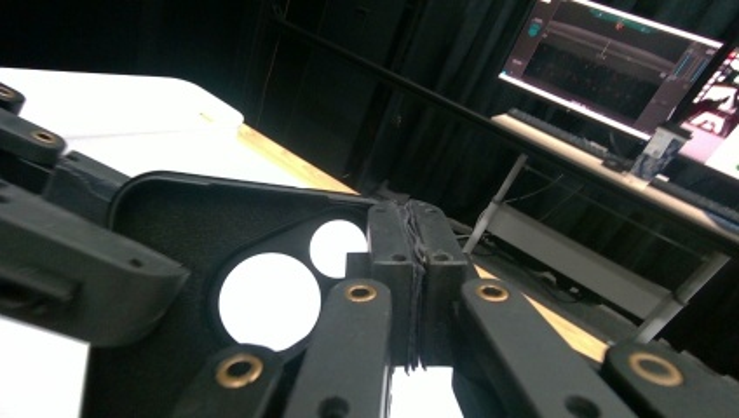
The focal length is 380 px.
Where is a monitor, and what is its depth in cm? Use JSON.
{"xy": [603, 61], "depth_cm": 135.3}
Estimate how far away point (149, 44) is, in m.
1.121
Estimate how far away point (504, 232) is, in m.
1.707
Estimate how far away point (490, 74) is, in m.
1.889
